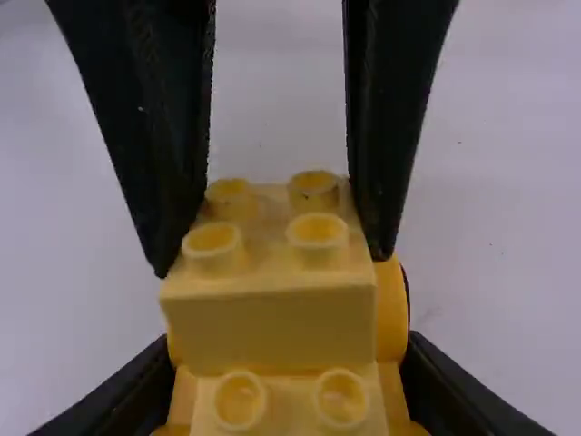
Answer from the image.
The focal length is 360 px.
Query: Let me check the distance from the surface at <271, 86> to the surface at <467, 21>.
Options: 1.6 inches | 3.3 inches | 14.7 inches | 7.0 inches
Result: 7.0 inches
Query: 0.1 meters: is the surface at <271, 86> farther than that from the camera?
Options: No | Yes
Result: Yes
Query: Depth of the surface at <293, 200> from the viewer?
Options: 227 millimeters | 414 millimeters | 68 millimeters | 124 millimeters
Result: 68 millimeters
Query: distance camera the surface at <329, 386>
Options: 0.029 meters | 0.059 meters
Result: 0.059 meters
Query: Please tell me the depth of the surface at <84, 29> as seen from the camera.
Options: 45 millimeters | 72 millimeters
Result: 45 millimeters
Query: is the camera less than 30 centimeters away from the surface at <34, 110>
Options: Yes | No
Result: Yes
